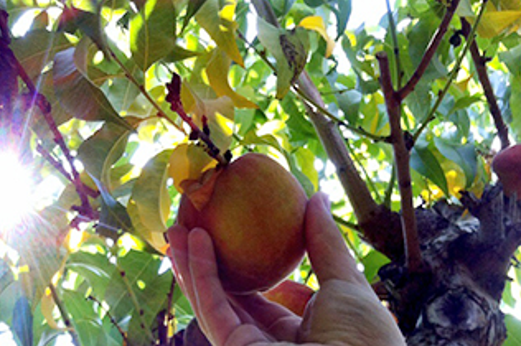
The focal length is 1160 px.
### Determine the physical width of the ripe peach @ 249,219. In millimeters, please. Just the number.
70

